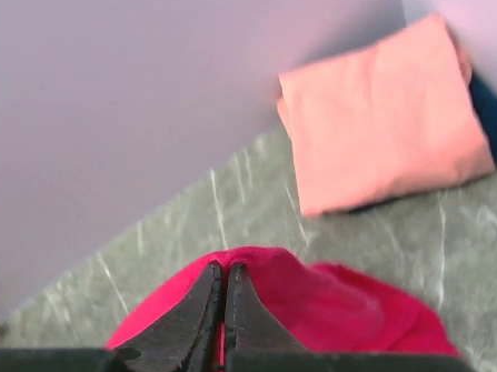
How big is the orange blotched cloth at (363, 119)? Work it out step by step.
Physical size ≈ 22.1 cm
Opposite edges: (290, 137), (468, 94)
Apparent size = √((468 - 290)² + (137 - 94)²) = 183 px
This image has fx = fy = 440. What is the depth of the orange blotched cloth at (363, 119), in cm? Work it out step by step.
Depth = focal length × physical size / apparent size = 440 × 22.1 / 183 = 53.1 cm
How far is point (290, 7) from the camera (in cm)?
54.2
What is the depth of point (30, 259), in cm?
70.3
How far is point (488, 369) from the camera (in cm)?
45.0
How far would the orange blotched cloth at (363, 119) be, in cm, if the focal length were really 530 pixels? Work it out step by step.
Depth = focal length × physical size / apparent size = 530 × 22.1 / 183 = 64.0 cm
